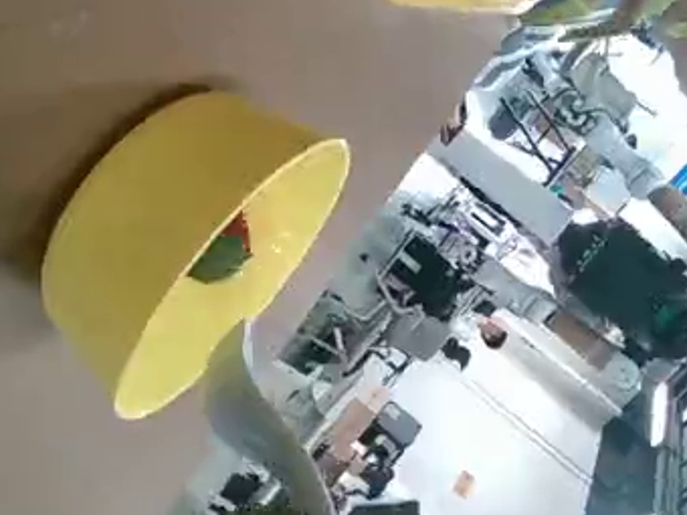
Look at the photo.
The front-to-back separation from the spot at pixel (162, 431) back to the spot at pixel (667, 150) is 622 cm.
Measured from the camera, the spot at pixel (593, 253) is 209 cm away.
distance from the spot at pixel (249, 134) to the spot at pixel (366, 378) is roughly 254 cm
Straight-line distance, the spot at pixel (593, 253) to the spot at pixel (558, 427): 537 cm.
